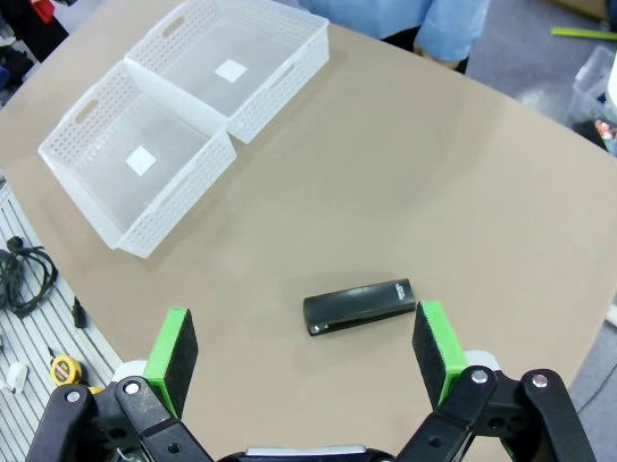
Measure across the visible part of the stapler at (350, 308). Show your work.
Actual size ≈ 11.3 cm
Edge pixels: (303, 318), (413, 296)
Size in the image = sqrt((413 - 303)^2 + (318 - 296)^2) = 112 px
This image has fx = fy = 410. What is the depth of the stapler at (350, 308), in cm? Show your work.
Depth = focal length * actual size / size in the image = 410 * 11.3 / 112 = 41.4 cm
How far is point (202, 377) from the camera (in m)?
0.444
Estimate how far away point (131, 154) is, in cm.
62.4
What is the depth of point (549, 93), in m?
1.551
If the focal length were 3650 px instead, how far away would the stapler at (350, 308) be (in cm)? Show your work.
Depth = focal length * actual size / size in the image = 3650 * 11.3 / 112 = 368.3 cm
